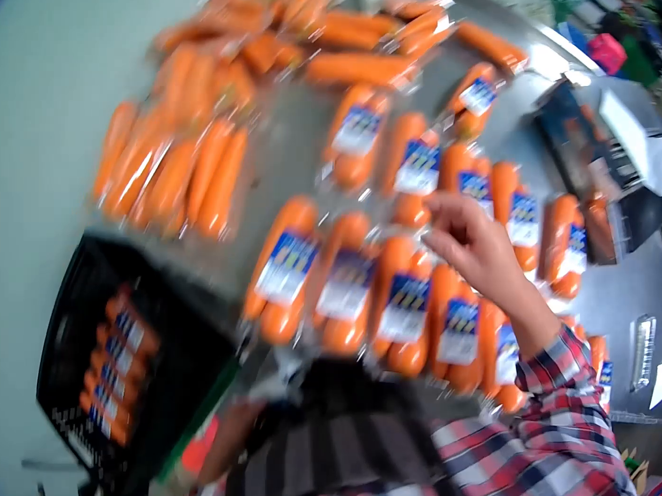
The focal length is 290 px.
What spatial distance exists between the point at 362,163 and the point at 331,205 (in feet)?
0.287

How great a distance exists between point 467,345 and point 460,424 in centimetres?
19.8

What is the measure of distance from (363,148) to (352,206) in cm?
10.0

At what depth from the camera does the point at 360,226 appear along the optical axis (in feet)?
1.505

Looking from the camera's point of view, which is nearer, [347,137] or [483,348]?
[483,348]

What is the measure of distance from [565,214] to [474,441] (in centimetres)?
51.3

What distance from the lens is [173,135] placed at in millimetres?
395

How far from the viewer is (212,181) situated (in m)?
0.478

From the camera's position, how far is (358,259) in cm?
42.9

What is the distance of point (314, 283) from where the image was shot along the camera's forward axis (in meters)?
0.429

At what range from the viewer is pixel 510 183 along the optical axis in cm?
46.2

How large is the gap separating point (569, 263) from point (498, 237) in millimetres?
376

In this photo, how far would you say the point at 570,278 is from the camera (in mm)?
425

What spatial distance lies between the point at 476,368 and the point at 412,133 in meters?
0.415

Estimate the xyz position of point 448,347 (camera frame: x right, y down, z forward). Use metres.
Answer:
(0.174, 0.151, 0.395)

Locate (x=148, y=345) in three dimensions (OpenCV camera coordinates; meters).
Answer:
(-0.444, 0.229, 0.571)

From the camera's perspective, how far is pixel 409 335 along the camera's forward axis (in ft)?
1.302

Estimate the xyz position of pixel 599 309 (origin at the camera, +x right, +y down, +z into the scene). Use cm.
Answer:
(61.3, 14.5, 44.4)

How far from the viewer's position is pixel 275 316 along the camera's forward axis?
399 mm
